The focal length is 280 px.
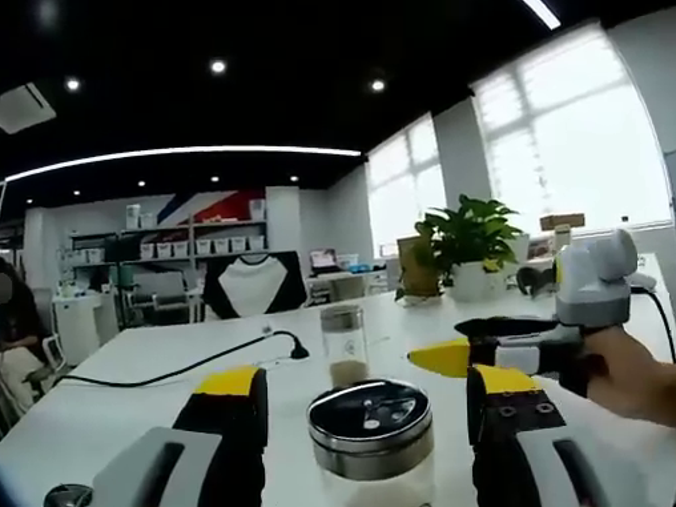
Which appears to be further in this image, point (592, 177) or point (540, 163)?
point (540, 163)

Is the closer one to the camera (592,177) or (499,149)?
(592,177)

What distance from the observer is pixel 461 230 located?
0.88m

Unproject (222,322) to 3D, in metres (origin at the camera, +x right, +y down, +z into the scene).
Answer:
(-0.433, 0.256, 0.957)

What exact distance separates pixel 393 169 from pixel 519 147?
82.28 inches

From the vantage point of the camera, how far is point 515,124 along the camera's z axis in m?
2.04

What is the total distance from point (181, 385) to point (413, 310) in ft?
2.27

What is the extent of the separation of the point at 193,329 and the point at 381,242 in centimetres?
377.2

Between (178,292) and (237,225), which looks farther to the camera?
(237,225)

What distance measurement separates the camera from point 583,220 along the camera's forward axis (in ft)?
4.04

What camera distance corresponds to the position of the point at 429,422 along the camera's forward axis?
0.09 meters

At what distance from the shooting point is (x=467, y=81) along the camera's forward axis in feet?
7.98

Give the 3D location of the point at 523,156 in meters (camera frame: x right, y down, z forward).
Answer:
(1.686, -0.899, 2.040)

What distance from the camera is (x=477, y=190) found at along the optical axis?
8.422ft

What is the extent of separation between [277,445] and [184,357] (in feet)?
1.39

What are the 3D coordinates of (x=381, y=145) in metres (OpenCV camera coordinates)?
(0.661, -1.713, 4.166)

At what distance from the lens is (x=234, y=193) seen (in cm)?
523.8

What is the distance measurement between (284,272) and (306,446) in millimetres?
1017

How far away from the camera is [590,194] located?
1.49 meters

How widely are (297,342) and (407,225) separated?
11.278 ft

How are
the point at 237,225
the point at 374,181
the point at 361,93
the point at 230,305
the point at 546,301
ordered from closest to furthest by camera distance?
1. the point at 546,301
2. the point at 230,305
3. the point at 361,93
4. the point at 374,181
5. the point at 237,225

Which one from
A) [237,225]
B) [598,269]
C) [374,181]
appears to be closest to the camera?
[598,269]

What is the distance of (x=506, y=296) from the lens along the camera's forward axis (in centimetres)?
80.6
